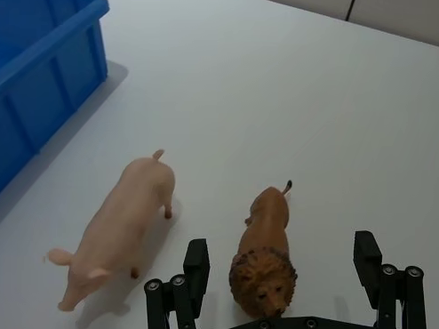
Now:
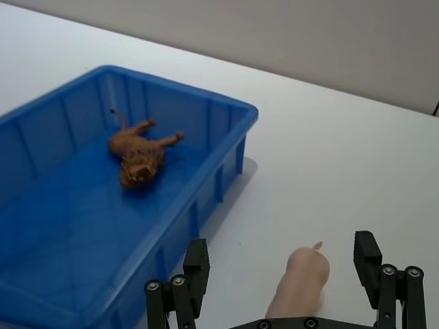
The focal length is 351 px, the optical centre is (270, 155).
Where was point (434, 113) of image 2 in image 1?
[346, 17]
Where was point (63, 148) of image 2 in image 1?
out of view
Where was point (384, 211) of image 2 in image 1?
[269, 115]
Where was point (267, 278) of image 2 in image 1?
hidden
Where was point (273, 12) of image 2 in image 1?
out of view
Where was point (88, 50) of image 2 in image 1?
out of view
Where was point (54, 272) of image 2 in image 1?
out of view
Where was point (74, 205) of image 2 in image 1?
out of view
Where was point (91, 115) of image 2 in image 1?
out of view
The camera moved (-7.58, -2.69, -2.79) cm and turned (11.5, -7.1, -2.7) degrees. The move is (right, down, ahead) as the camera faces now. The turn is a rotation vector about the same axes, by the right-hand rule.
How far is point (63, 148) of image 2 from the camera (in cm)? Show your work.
In image 1: out of view, so can't triangulate
Depth ~ 33.2 cm
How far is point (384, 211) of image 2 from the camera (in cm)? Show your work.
In image 1: (269, 115)
Lens distortion: small
Without the rotation = (269, 115) rotated by (-11.5, 7.1, 2.7) degrees = (313, 187)
Parallax in x = 313 - 384 = -71 px
Pixels from centre = 313 - 270 = 43 px
Depth = (focal length * move right - pixels from centre * move ahead) / parallax = (351 * (-7.58) - 43 * (-2.79)) / (-71) = (-2660.58 - (-119.97)) / (-71) = -2540.61 / (-71) = 35.8 cm
